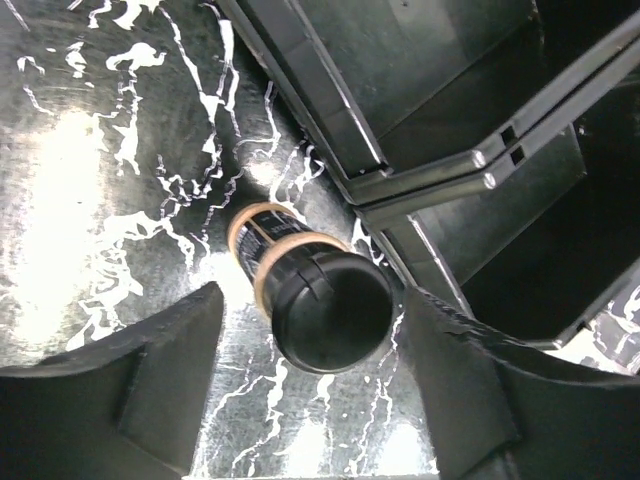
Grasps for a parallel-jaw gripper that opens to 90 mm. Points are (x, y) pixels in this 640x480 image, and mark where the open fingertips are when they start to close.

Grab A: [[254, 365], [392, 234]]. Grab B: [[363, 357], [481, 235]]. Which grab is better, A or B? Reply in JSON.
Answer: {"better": "A", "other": "misses"}

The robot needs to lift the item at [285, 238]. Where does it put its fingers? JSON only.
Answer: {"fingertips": [[243, 340], [374, 228]]}

